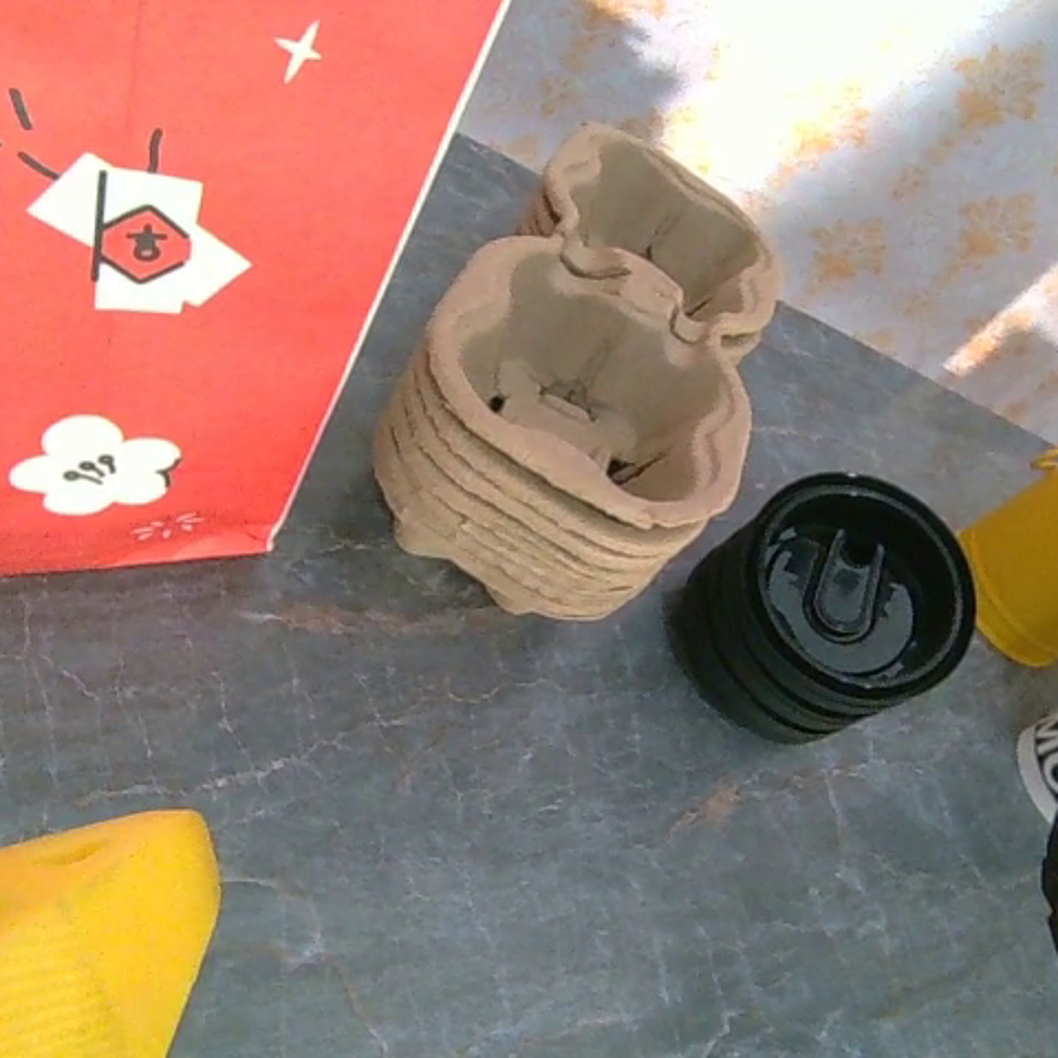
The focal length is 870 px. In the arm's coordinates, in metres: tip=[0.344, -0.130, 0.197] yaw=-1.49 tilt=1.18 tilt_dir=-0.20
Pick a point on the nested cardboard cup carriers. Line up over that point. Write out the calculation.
Nested cardboard cup carriers: pixel (583, 419)
Spot straight below the gripper: (235, 1039)
Offset right in the picture ≈ 0.059 m
Offset up in the picture ≈ 0.193 m
Picture right, in the arm's axes = (cos(yaw), sin(yaw)) = (cos(-1.49), sin(-1.49)) = (0.081, -0.997)
Picture up, in the arm's axes = (-sin(yaw), cos(yaw)) = (0.997, 0.081)
Move = offset right × picture right + offset up × picture up = 0.059 × (0.081, -0.997) + 0.193 × (0.997, 0.081) = (0.197, -0.043) m
New position = tip + move = (0.344, -0.130) + (0.197, -0.043) = (0.541, -0.173) m
Length of the move = √(0.197² + (-0.043)²) = 0.202 m
Already lined up (within 0.02 m)? 0.202 ≥ 0.02, so no
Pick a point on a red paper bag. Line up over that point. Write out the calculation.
Red paper bag: pixel (117, 241)
Spot straight below the gripper: (235, 1039)
Offset right in the picture ≈ -0.081 m
Offset up in the picture ≈ 0.116 m
Picture right, in the arm's axes = (cos(yaw), sin(yaw)) = (cos(-1.49), sin(-1.49)) = (0.081, -0.997)
Picture up, in the arm's axes = (-sin(yaw), cos(yaw)) = (0.997, 0.081)
Move = offset right × picture right + offset up × picture up = -0.081 × (0.081, -0.997) + 0.116 × (0.997, 0.081) = (0.109, 0.090) m
New position = tip + move = (0.344, -0.130) + (0.109, 0.090) = (0.453, -0.040) m
Length of the move = √(0.109² + 0.090²) = 0.141 m
Already lined up (within 0.02 m)? 0.141 ≥ 0.02, so no
